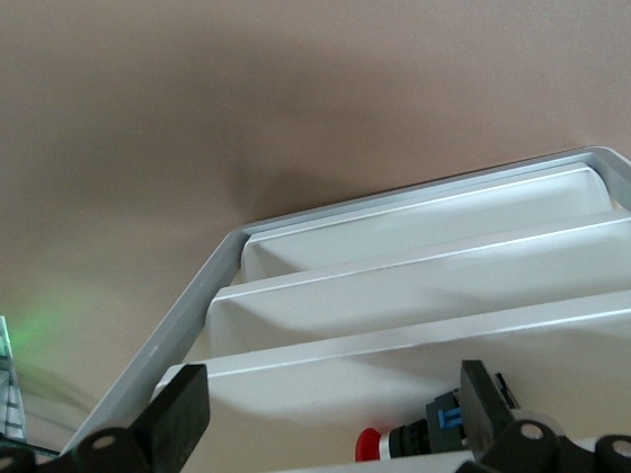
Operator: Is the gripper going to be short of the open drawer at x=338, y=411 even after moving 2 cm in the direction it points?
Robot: yes
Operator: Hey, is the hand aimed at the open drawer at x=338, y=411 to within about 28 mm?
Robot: no
